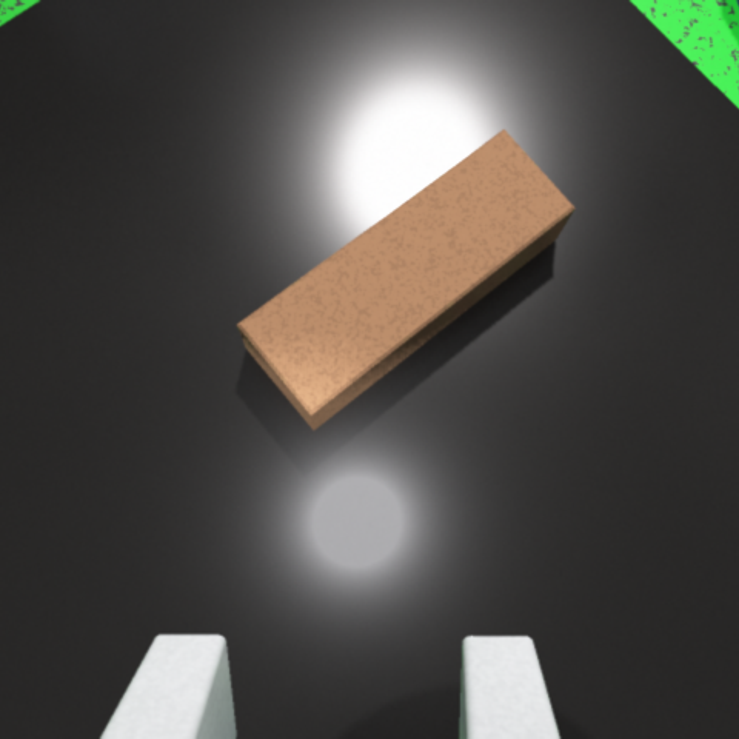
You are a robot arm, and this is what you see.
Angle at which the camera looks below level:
76°
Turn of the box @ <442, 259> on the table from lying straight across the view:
39°
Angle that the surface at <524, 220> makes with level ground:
0°
